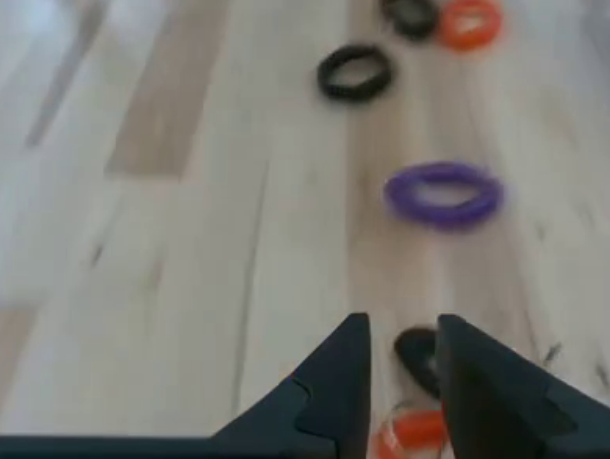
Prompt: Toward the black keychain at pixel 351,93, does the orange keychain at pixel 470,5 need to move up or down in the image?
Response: Down

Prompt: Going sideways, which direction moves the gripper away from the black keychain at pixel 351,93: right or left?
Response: Right

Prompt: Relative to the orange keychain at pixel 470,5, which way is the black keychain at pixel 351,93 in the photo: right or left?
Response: Left

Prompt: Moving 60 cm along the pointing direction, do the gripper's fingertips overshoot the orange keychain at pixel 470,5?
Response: Yes

